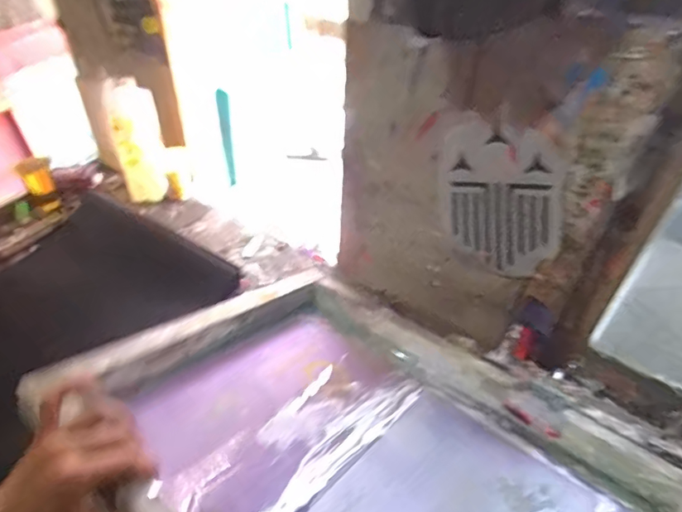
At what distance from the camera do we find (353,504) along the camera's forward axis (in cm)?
44.8

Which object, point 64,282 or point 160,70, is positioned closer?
point 64,282

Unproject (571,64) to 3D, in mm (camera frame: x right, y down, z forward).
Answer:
(239, -199, 576)

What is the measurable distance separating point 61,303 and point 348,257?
0.53 metres

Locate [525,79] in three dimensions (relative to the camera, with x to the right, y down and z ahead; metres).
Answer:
(0.205, -0.195, 0.610)

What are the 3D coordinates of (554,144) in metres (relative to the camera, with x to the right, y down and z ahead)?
(0.248, -0.128, 0.635)

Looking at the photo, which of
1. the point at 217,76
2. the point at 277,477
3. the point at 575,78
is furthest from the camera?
the point at 217,76

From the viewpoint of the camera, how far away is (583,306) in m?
0.78

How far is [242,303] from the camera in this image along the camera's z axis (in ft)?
2.09

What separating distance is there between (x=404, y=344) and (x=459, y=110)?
1.032ft

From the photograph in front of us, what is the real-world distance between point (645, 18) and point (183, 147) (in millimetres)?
782

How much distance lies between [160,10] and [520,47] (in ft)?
2.16

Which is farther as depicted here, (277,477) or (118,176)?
(118,176)

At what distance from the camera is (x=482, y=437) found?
0.58 m

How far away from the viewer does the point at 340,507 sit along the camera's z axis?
1.445 ft

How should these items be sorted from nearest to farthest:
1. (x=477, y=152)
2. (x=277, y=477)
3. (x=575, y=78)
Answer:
(x=277, y=477) < (x=575, y=78) < (x=477, y=152)

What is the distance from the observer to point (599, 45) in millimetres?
554

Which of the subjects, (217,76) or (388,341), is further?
(217,76)

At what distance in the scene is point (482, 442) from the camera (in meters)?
0.57

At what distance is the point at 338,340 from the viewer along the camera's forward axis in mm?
702

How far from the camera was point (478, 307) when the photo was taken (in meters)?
0.82

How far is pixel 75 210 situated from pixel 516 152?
2.620ft

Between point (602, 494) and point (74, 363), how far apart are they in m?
0.57
